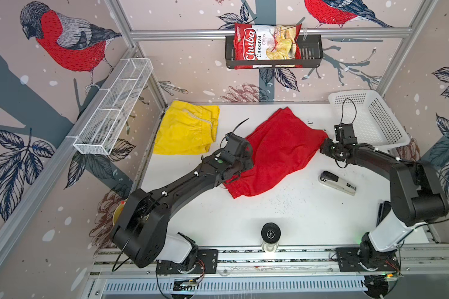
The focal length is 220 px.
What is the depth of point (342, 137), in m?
0.788
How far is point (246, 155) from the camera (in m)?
0.788
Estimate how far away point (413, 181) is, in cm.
53.1
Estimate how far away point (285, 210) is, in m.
0.853
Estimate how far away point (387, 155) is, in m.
0.598
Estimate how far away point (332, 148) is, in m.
0.859
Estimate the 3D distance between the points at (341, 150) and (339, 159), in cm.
16.5
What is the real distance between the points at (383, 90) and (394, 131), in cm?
28.5
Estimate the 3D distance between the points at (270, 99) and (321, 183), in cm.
55.5
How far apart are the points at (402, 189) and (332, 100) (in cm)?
69.4
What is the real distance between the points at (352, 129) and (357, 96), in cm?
46.7
